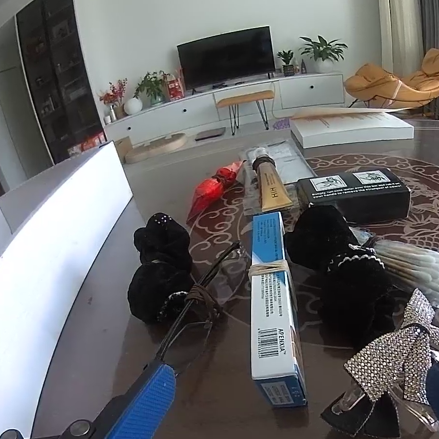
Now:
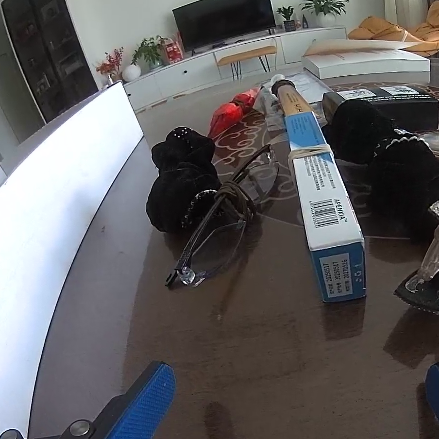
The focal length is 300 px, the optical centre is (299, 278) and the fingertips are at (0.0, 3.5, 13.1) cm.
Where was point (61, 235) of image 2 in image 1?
[52, 306]
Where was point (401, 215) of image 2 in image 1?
[346, 331]
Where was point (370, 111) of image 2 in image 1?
[331, 221]
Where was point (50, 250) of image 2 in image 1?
[42, 321]
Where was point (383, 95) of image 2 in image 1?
[354, 186]
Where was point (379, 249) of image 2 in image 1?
[326, 356]
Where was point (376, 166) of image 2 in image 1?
[329, 280]
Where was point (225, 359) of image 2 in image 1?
out of view
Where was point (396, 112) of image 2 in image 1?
[364, 204]
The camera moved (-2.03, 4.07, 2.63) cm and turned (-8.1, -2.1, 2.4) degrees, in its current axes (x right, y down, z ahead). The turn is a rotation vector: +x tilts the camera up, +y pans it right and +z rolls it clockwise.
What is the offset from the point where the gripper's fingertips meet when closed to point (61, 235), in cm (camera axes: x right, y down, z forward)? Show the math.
Match in image 1: (52, 306)
Lens distortion: too large to triangulate
Depth by eye ≈ 20.0 cm
Right of the camera ≈ -20.8 cm
Down from the camera ≈ -3.8 cm
From the fingertips = (right, down, depth) - fingertips = (-20.8, -3.8, 20.0) - (0.0, 3.5, 13.1) = (-20.8, -7.3, 6.9) cm
If I closed now, would that point be between the fingertips? no
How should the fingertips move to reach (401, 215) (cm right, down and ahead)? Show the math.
Match in image 1: (346, 331)
Lens distortion: too large to triangulate
Depth by eye ≈ 16.5 cm
Right of the camera ≈ 6.0 cm
Down from the camera ≈ -3.7 cm
From the fingertips = (right, down, depth) - fingertips = (6.0, -3.7, 16.5) - (0.0, 3.5, 13.1) = (6.0, -7.2, 3.4) cm
If I closed now, would that point be between the fingertips? no
